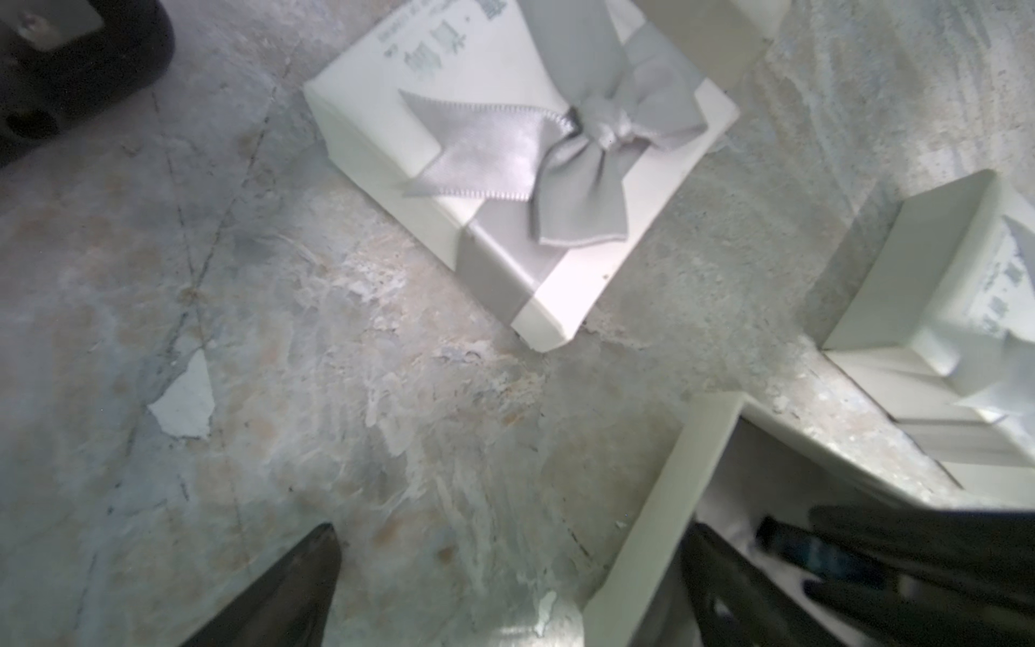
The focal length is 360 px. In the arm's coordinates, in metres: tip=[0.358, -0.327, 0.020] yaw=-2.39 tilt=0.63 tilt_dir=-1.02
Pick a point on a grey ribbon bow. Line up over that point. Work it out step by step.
Grey ribbon bow: pixel (503, 140)
Where the gripper would land: (505, 520)
Error right in the image: about -0.006 m
Error up in the image: about 0.085 m
Image right, in the arm's axes = (cos(yaw), sin(yaw)) = (cos(-2.39), sin(-2.39)) = (-0.731, -0.683)
Image up, in the arm's axes = (-sin(yaw), cos(yaw)) = (0.683, -0.731)
Move = error right * image right + error up * image up = -0.006 * (-0.731, -0.683) + 0.085 * (0.683, -0.731) = (0.062, -0.058) m
Goal = tip + move = (0.358, -0.327) + (0.062, -0.058) = (0.420, -0.385) m
Length of the move = sqrt(0.062^2 + (-0.058)^2) = 0.085 m
Lined up already (within 0.02 m)? 0.085 >= 0.02, so no
